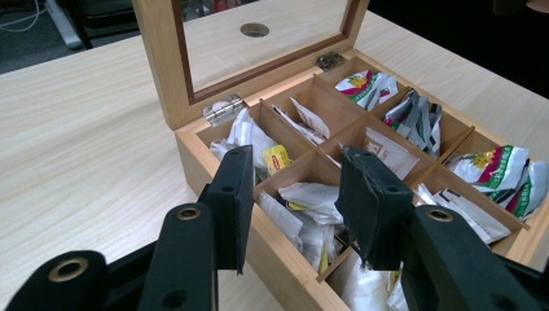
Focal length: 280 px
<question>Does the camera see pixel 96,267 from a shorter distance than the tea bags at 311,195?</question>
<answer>Yes</answer>
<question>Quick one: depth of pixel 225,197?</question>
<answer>Maybe 7.4 centimeters.</answer>
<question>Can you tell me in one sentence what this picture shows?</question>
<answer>A black two-fingered gripper is held over an open wooden box with compartments full of small packets, sitting on a light wood table.</answer>
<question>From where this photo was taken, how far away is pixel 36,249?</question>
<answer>About 22.6 centimeters.</answer>
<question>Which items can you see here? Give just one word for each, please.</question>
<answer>Gripper, box, lid, hinges, packets, table</answer>
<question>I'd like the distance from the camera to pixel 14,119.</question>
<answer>Maybe 30.7 centimeters.</answer>
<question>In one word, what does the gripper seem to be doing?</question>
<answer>Reaching</answer>
